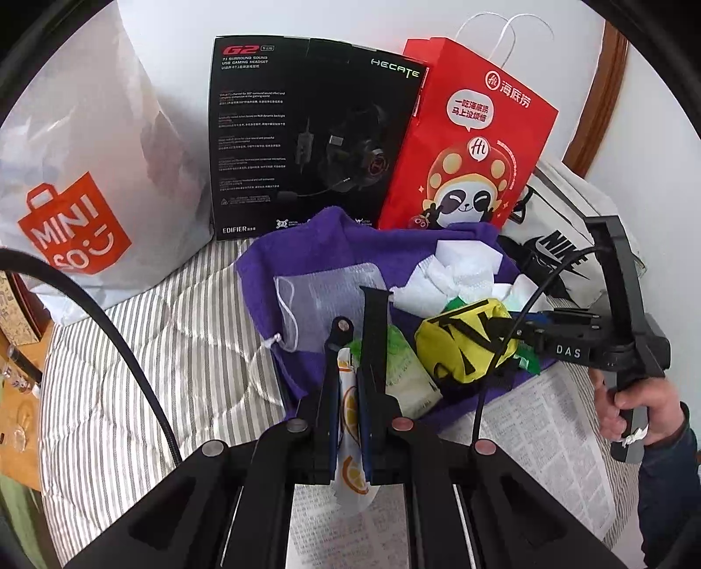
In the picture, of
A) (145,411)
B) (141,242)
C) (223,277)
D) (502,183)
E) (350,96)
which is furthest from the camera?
(502,183)

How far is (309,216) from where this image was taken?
1.002ft

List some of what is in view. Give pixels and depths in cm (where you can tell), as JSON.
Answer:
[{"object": "purple towel", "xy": [315, 245], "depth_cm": 26.0}, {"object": "white Miniso bag", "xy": [87, 188]}, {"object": "green wipes pack", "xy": [405, 372], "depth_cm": 19.6}, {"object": "red panda paper bag", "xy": [469, 145], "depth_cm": 26.6}, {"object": "black strap", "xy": [468, 330], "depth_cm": 22.2}, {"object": "mesh drawstring bag", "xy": [326, 302]}]

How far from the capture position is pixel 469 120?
24.0 cm

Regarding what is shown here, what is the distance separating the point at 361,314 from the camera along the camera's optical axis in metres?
0.248

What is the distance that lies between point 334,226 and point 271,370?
0.150m

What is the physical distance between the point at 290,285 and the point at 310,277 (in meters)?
0.022

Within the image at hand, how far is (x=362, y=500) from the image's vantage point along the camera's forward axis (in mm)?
86

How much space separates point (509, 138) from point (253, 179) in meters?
0.330

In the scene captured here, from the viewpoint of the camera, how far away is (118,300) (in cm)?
20.7

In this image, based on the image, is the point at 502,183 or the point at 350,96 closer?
the point at 350,96

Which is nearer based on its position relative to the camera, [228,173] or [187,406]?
[187,406]

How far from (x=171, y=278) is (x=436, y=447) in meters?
0.288

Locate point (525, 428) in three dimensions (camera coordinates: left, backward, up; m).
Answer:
(-0.180, -0.206, -0.126)

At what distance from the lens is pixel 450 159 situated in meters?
0.278

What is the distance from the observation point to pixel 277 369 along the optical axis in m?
0.176

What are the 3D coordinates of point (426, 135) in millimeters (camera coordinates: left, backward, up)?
(-91, -251, 190)

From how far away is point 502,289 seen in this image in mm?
296
